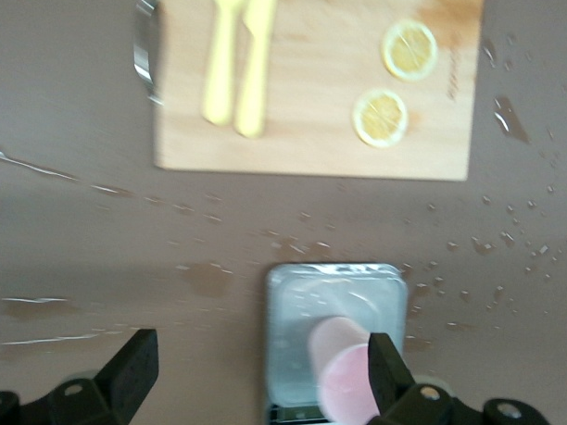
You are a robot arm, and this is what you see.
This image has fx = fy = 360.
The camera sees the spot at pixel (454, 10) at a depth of 38 cm.
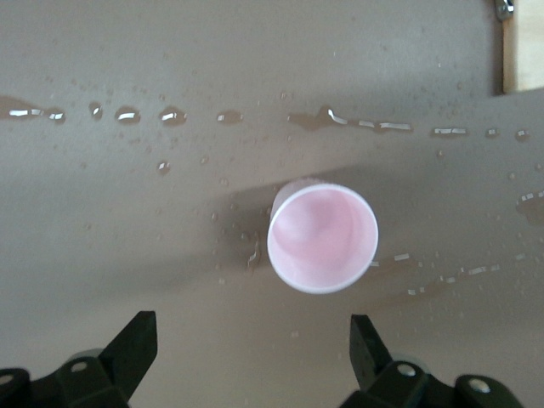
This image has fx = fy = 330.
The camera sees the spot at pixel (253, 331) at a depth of 34 cm.
